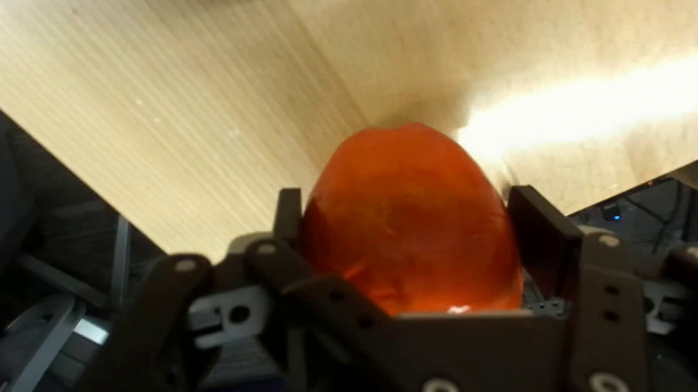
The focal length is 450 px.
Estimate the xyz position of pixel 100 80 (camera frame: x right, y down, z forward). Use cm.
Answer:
(-10.0, -4.6, 18.0)

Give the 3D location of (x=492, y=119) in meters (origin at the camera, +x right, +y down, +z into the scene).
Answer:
(0.064, -0.034, 0.202)

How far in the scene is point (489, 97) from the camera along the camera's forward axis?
19.6 centimetres

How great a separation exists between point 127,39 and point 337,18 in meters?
0.081

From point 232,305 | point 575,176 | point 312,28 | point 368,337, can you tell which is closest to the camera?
point 368,337

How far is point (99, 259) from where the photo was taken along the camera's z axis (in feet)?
4.011

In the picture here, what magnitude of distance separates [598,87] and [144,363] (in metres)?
0.202

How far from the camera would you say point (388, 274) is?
12.9 centimetres

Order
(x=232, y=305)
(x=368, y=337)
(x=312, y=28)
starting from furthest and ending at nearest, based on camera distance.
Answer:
(x=312, y=28) > (x=232, y=305) > (x=368, y=337)

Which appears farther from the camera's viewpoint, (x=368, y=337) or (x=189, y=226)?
(x=189, y=226)

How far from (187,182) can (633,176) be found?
8.58 inches

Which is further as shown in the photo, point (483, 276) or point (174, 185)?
point (174, 185)

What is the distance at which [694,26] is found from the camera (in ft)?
0.618

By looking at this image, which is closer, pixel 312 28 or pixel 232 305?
pixel 232 305

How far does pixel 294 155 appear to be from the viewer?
0.200 meters

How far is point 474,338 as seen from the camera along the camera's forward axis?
0.088m

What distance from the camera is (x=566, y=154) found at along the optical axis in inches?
8.50

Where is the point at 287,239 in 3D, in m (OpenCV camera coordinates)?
(-0.017, 0.012, 0.127)

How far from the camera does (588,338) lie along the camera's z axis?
0.079m

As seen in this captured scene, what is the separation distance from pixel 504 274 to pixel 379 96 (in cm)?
9.1

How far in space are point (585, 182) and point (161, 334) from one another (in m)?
0.211

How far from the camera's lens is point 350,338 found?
0.258 feet

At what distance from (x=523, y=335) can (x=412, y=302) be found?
42 millimetres
